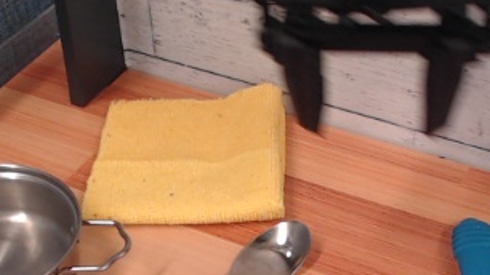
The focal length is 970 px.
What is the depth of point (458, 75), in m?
0.412
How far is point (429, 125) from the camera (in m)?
0.436
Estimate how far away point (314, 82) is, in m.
0.423
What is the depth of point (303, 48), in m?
0.410
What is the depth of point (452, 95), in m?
0.421
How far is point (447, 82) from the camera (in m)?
0.415
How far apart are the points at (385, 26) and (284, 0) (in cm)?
4.5
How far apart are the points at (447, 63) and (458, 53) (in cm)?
0.7
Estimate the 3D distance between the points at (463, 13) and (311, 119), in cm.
8.1
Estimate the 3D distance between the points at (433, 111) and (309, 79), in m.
0.057
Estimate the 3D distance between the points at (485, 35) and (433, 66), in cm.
2.5
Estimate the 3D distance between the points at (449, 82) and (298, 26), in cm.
6.8
